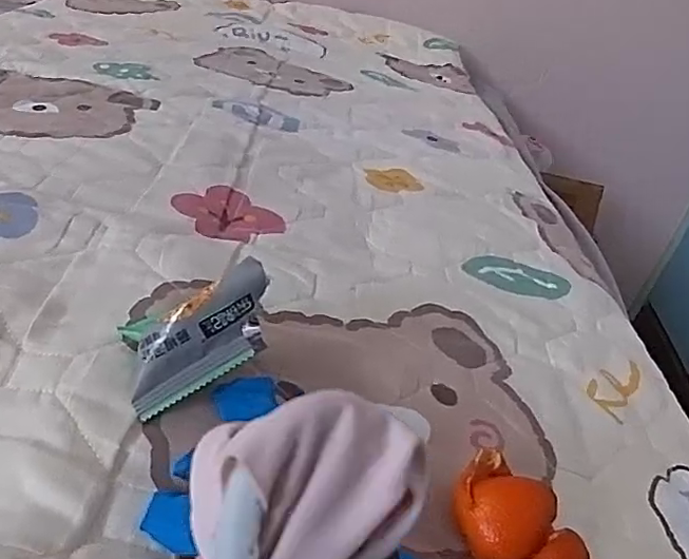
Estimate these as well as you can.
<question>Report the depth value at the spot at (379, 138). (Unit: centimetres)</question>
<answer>75.7 centimetres</answer>
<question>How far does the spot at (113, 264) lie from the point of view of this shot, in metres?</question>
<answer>0.368 metres</answer>
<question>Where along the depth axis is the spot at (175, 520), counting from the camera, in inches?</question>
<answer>8.6 inches</answer>
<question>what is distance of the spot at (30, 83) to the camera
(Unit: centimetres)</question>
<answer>62.6 centimetres</answer>
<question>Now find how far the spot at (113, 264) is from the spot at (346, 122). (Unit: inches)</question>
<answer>18.7 inches</answer>
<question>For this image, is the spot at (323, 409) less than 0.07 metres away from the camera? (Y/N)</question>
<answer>N</answer>
